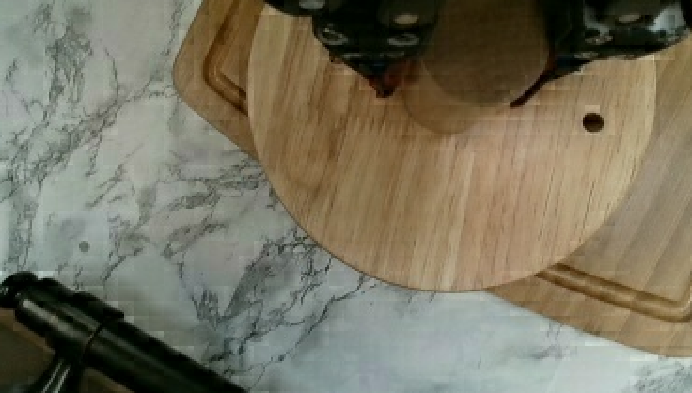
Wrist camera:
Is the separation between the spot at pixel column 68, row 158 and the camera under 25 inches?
Yes
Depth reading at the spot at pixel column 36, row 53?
13.3 inches
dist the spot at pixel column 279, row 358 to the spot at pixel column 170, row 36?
7.3 inches
